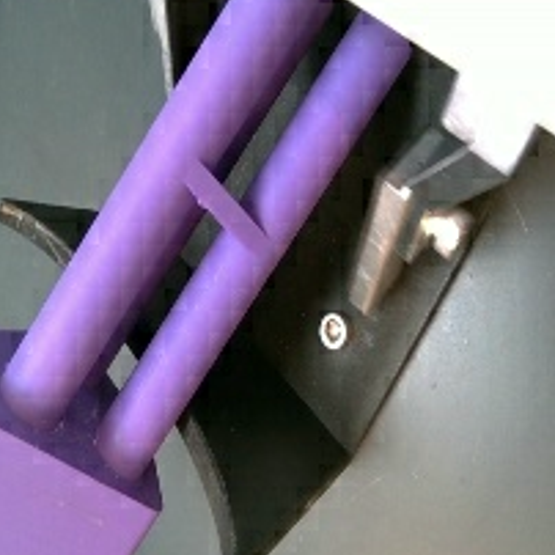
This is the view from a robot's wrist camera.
Prompt: Of the surface at x=386, y=369 and the surface at x=86, y=157, which sits deeper in the scene?
Response: The surface at x=86, y=157

Prompt: Check whether the surface at x=23, y=6 lies at a greater depth than the surface at x=81, y=484.
Response: Yes

Prompt: Say which is nearer to the lens: the surface at x=199, y=251 or the surface at x=94, y=53.
Response: The surface at x=199, y=251

